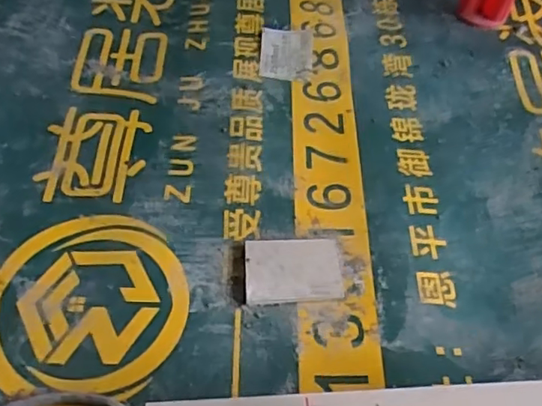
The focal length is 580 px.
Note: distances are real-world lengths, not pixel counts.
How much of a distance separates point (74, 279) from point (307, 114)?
0.928 ft

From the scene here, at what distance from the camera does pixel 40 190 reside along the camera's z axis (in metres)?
0.536

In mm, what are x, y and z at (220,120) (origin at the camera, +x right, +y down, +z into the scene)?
(-51, -83, 588)

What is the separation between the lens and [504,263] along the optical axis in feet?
1.688

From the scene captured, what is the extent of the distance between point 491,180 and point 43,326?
1.413 ft

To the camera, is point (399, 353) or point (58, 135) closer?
point (399, 353)

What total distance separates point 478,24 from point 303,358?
1.604 feet

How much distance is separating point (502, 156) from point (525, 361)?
0.222 meters

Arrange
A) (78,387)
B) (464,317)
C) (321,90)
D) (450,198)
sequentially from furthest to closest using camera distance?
1. (321,90)
2. (450,198)
3. (464,317)
4. (78,387)

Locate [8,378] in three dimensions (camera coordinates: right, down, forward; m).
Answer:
(-0.195, 0.131, 0.436)

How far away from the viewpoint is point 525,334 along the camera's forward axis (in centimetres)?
47.5

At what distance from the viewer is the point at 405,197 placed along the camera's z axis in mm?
550

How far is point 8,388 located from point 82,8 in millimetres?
443

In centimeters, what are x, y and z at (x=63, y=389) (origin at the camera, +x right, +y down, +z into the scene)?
(-15.2, 13.7, 42.9)

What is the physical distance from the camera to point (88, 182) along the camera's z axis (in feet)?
1.783

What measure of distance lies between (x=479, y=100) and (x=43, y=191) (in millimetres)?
464

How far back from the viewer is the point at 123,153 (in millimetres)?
562

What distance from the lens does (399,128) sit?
60.5 cm

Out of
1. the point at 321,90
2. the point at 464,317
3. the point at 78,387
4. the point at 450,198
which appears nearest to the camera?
the point at 78,387

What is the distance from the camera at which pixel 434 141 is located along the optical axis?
0.594m

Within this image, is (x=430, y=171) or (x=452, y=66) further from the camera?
(x=452, y=66)

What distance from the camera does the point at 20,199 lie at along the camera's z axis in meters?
0.527

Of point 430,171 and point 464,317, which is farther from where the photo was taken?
point 430,171
